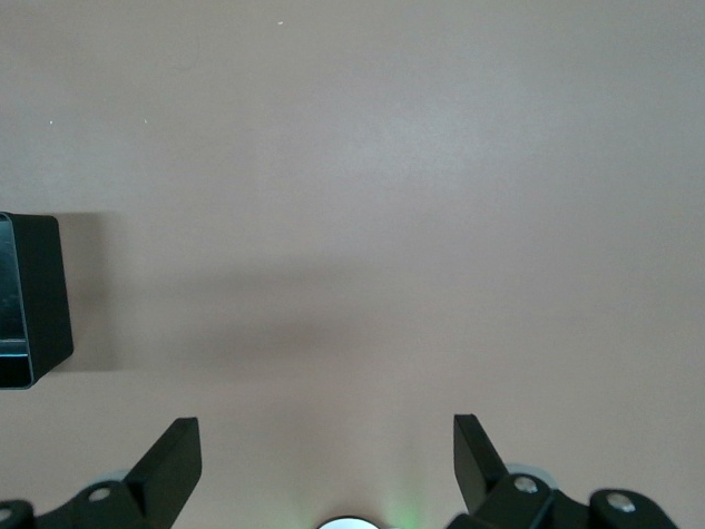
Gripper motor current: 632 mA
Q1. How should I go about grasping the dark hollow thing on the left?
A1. Move left until it's fully in view, then close gently across its outer sides or one wall.

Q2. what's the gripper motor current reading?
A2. 632 mA

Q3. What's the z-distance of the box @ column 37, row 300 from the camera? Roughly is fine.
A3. 59 cm.

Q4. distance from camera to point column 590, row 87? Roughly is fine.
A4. I'd say 62 cm.

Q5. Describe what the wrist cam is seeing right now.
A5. A plain greyish-beige surface with a dark, open box-like object at the left edge, black gripper fingers at the bottom corners and a bit of a bright, shiny round thing at the bottom centre.

